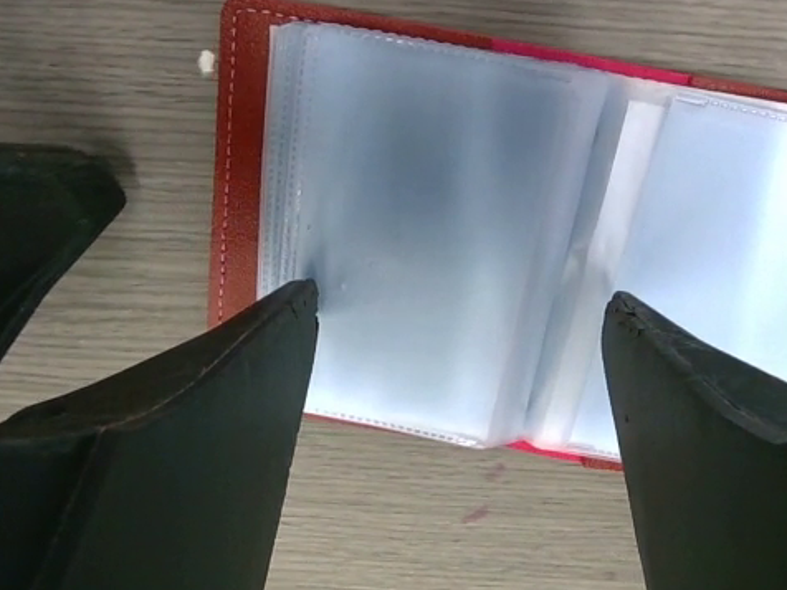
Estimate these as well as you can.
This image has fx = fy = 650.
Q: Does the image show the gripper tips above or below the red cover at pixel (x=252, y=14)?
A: below
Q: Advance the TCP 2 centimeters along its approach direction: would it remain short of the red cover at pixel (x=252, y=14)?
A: yes
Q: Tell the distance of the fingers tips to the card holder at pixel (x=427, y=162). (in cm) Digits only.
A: 3.3
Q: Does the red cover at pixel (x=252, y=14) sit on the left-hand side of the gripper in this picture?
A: yes
